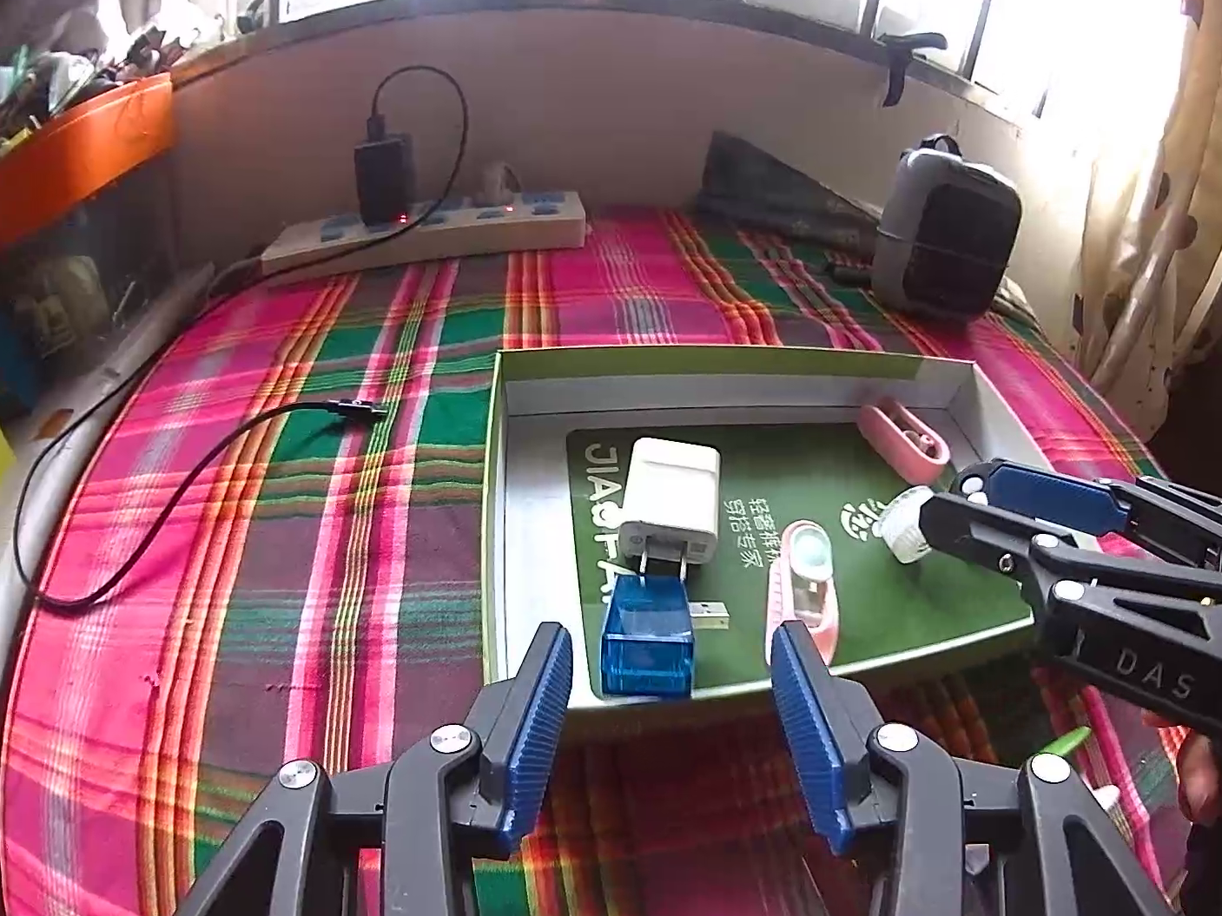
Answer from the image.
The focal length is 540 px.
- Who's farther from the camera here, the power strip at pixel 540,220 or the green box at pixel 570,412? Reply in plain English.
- It's the power strip.
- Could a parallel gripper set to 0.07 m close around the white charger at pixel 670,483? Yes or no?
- yes
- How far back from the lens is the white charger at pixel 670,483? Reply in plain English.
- It's about 0.187 m away.
